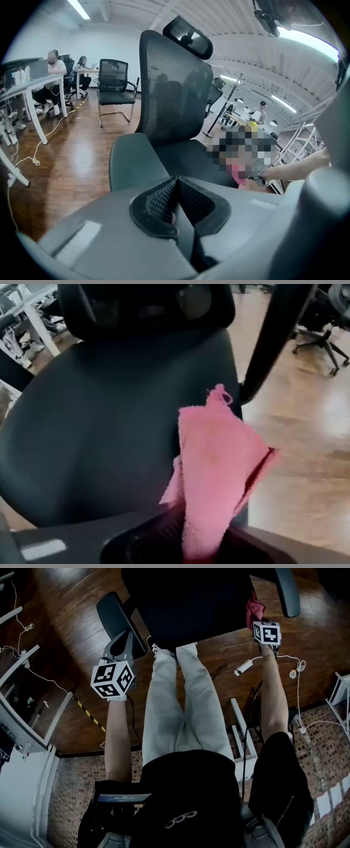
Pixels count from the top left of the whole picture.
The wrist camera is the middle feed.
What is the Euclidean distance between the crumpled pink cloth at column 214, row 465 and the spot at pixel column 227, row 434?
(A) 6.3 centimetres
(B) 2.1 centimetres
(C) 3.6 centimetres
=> (B)
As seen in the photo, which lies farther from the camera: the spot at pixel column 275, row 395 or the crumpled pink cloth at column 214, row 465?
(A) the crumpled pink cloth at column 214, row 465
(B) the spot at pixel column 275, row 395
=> (B)
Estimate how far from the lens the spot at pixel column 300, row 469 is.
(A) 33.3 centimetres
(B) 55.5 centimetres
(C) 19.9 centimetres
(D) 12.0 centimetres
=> (B)
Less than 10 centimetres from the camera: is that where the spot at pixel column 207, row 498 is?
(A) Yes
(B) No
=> (A)
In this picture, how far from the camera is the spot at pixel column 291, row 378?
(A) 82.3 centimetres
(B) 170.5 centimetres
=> (A)
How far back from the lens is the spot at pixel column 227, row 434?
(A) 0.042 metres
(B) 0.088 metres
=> (B)
